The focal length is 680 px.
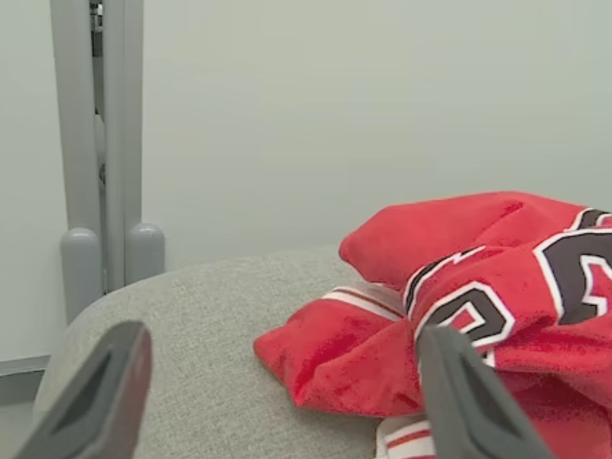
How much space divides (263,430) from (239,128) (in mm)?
435

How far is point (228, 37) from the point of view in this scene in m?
0.635

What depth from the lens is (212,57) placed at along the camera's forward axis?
0.638 metres

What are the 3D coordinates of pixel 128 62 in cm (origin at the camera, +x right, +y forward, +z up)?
(-15.9, 61.2, 14.9)

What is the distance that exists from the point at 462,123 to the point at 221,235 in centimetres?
29.7

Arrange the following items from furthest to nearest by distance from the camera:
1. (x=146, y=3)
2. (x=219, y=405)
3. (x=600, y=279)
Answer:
(x=146, y=3)
(x=219, y=405)
(x=600, y=279)

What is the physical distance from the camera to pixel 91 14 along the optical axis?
586mm

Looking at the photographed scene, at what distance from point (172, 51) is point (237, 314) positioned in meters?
0.339

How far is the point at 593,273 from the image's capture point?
0.711 feet

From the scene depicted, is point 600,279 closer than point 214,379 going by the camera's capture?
Yes

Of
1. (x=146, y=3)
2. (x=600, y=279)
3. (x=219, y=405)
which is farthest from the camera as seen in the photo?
(x=146, y=3)

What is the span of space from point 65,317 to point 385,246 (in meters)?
0.504

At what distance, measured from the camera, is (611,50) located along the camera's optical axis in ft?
2.650

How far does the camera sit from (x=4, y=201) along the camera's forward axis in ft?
2.036

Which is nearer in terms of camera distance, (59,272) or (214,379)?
(214,379)

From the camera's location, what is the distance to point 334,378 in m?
0.278

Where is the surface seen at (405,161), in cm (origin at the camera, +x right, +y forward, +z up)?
(11.3, 77.2, 7.3)

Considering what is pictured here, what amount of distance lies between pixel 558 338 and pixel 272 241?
560 mm

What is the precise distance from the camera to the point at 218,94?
65.6cm

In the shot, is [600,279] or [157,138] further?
[157,138]

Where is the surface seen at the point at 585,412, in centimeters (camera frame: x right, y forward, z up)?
(9.7, 23.4, -6.4)

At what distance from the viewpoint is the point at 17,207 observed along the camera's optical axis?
0.627 metres

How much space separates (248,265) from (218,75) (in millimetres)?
281
